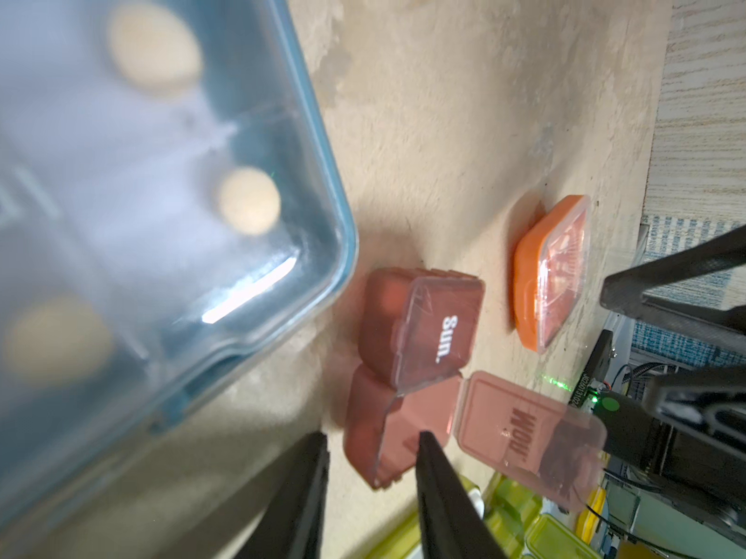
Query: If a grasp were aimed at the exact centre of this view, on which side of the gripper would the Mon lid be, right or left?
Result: Right.
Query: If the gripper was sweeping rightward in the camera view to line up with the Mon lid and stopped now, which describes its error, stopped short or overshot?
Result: Stopped short.
